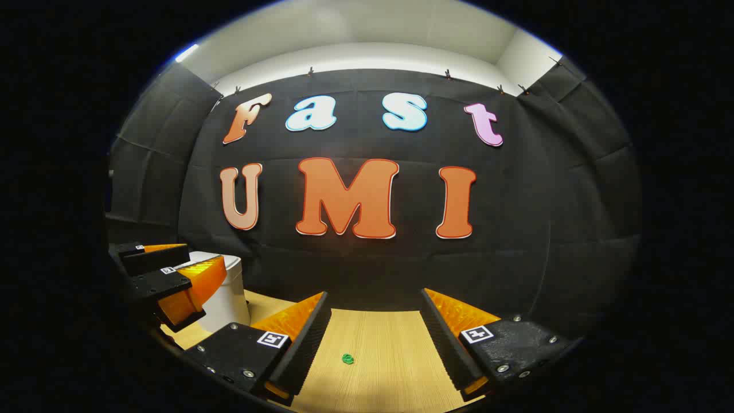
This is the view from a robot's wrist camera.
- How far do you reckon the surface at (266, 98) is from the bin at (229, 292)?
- 98.8 cm
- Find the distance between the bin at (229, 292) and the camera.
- 35.4 cm
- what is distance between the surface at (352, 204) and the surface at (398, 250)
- 24.6 cm
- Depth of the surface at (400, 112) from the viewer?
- 63.7 cm
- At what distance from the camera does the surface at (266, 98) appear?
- 67.6 cm
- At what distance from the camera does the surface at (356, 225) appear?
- 62.9 cm
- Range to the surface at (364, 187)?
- 62.2 cm
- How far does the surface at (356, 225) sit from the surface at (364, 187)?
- 15.0 cm
